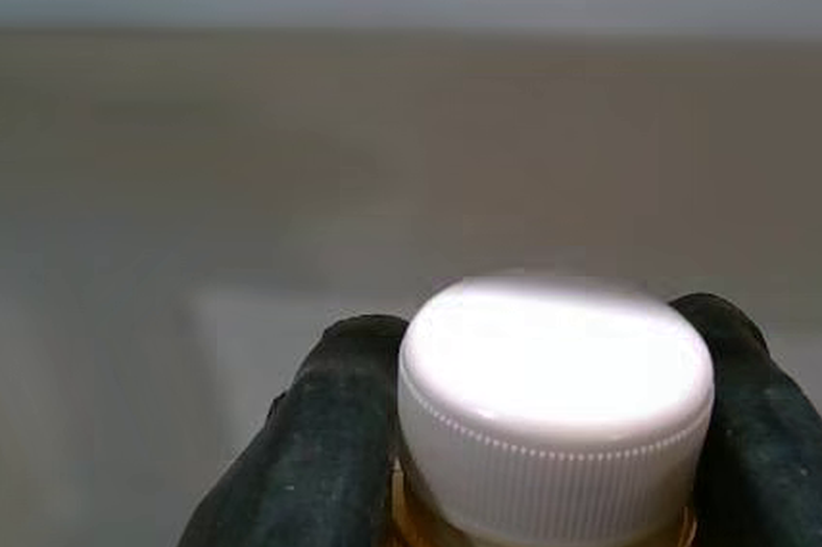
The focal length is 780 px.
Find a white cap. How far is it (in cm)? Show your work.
Pixel: (554, 404)
Edge pixels: (400, 419), (697, 453)
Apparent size = √((697 − 400)² + (453 − 419)²) = 299 px
Real size ≈ 2.5 cm
Distance from the camera = focal length × real size ÷ apparent size = 780 × 2.5 ÷ 299 = 6.5 cm
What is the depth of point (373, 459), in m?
0.064
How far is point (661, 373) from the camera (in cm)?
6.6
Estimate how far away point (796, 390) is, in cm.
7.2
